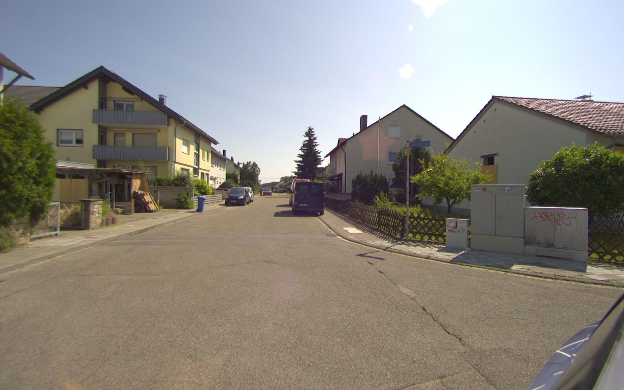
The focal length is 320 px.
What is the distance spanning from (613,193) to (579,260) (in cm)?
371

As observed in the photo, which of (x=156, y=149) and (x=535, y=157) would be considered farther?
(x=156, y=149)

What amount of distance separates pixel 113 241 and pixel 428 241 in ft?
28.7

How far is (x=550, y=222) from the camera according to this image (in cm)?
716

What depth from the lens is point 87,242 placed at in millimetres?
8736

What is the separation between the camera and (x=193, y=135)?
108ft

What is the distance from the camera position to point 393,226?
34.1ft

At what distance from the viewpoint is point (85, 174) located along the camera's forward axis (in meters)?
16.8

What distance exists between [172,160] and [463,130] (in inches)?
869

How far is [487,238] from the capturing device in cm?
791

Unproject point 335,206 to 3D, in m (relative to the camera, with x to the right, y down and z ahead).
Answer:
(1.92, 1.01, 22.59)

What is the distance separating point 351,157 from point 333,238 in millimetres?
24526

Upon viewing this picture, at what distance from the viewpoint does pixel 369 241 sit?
30.4 ft

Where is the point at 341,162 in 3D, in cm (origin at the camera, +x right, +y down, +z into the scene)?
(389, -326, 3795)

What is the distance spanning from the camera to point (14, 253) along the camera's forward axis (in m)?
7.10

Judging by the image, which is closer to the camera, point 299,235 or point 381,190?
point 299,235

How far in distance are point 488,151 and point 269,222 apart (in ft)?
39.3

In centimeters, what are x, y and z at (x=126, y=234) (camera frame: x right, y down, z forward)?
(-586, 135, 1045)

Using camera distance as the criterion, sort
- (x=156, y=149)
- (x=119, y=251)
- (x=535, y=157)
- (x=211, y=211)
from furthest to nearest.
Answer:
(x=156, y=149) → (x=211, y=211) → (x=535, y=157) → (x=119, y=251)

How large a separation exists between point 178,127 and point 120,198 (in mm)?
11532

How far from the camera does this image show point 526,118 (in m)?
14.4

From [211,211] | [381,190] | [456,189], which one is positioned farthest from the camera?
[381,190]

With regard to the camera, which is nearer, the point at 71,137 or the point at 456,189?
the point at 456,189
